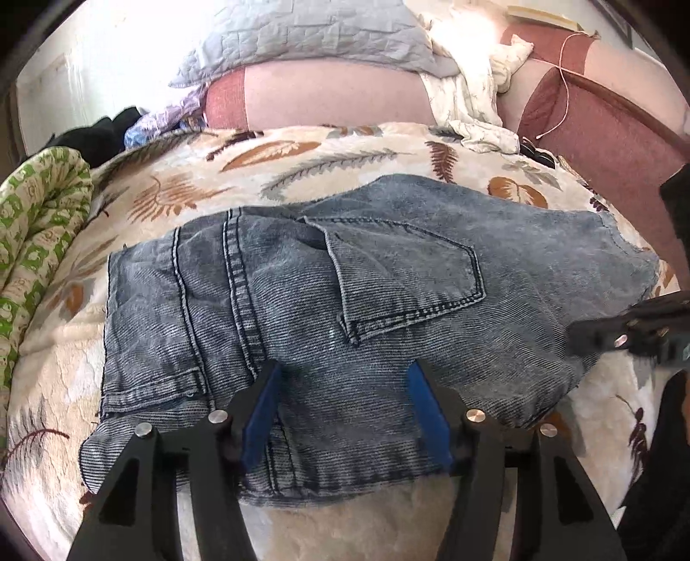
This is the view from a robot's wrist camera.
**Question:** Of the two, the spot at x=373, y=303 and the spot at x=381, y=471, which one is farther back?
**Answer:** the spot at x=373, y=303

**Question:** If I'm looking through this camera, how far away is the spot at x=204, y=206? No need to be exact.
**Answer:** ~257 mm

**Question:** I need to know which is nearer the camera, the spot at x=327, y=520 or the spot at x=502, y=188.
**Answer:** the spot at x=327, y=520

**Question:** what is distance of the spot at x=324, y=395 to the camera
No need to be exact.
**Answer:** ~103 mm

